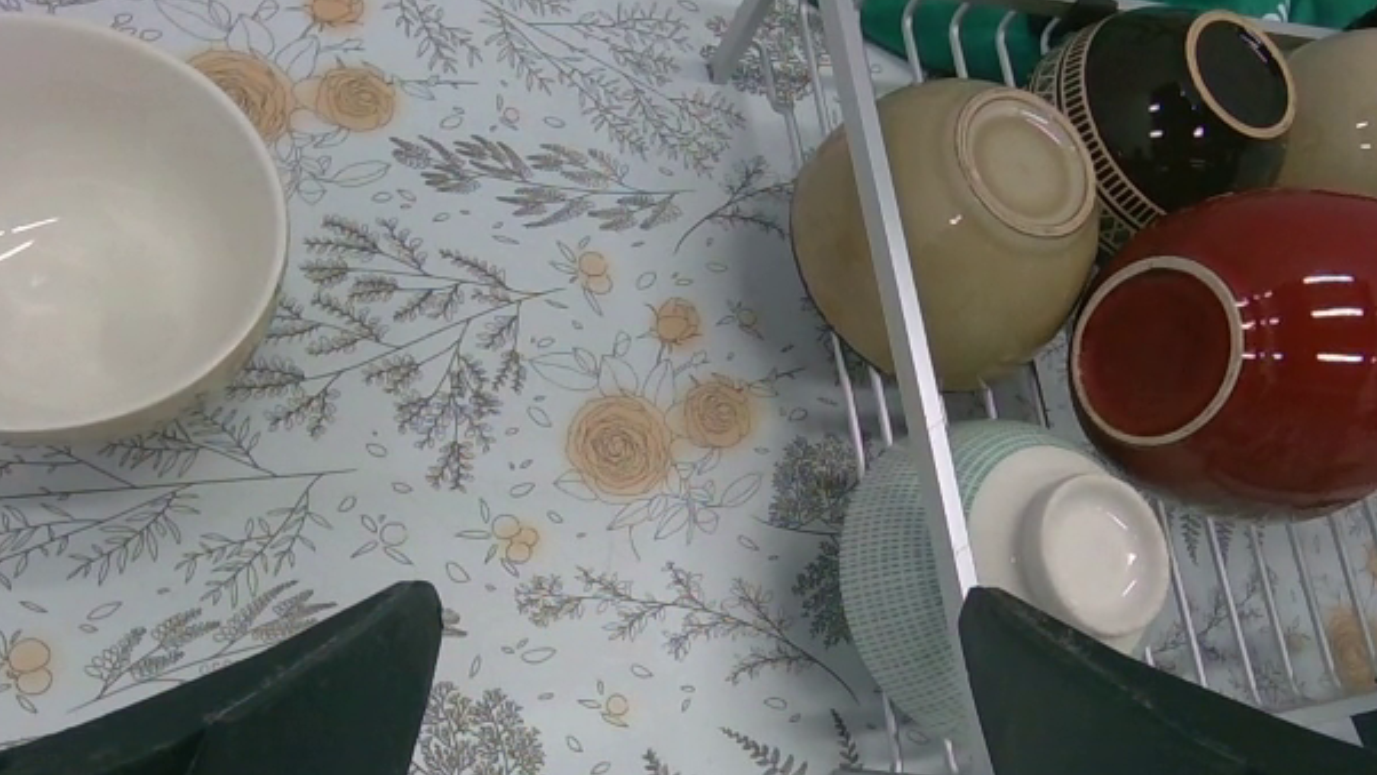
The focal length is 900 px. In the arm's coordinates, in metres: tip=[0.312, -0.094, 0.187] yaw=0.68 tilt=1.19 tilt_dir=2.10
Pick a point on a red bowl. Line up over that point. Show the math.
Red bowl: at (1266, 341)
Where the gripper would land: (534, 683)
Gap right in the picture ≈ 0.182 m
Gap up in the picture ≈ 0.091 m
Picture right, in the arm's axes = (cos(yaw), sin(yaw)) = (cos(0.68), sin(0.68)) = (0.778, 0.629)
Picture up, in the arm's axes = (-sin(yaw), cos(yaw)) = (-0.629, 0.778)
Move = gap right × picture right + gap up × picture up = 0.182 × (0.778, 0.629) + 0.091 × (-0.629, 0.778) = (0.084, 0.185) m
New position = tip + move = (0.312, -0.094) + (0.084, 0.185) = (0.396, 0.091) m
Length of the move = √(0.084² + 0.185²) = 0.203 m
Lined up before the move (within 0.02 m)? 0.203 ≥ 0.02, so no
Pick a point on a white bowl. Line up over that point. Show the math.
White bowl: at (138, 190)
Where the gripper would land: (534, 683)
Gap right in the picture ≈ -0.135 m
Gap up in the picture ≈ 0.144 m
Picture right, in the arm's axes = (cos(yaw), sin(yaw)) = (cos(0.68), sin(0.68)) = (0.778, 0.629)
Picture up, in the arm's axes = (-sin(yaw), cos(yaw)) = (-0.629, 0.778)
Move = gap right × picture right + gap up × picture up = -0.135 × (0.778, 0.629) + 0.144 × (-0.629, 0.778) = (-0.196, 0.027) m
New position = tip + move = (0.312, -0.094) + (-0.196, 0.027) = (0.116, -0.067) m
Length of the move = √((-0.196)² + 0.027²) = 0.198 m
Lined up before the move (within 0.02 m)? 0.198 ≥ 0.02, so no
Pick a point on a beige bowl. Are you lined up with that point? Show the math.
Beige bowl: at (991, 168)
Where the gripper would land: (534, 683)
Gap right in the picture ≈ 0.115 m
Gap up in the picture ≈ 0.153 m
Picture right, in the arm's axes = (cos(yaw), sin(yaw)) = (cos(0.68), sin(0.68)) = (0.778, 0.629)
Picture up, in the arm's axes = (-sin(yaw), cos(yaw)) = (-0.629, 0.778)
Move = gap right × picture right + gap up × picture up = 0.115 × (0.778, 0.629) + 0.153 × (-0.629, 0.778) = (-0.007, 0.191) m
New position = tip + move = (0.312, -0.094) + (-0.007, 0.191) = (0.305, 0.097) m
Length of the move = √((-0.007)² + 0.191²) = 0.191 m
Lined up (within 0.02 m)? 0.191 ≥ 0.02, so no
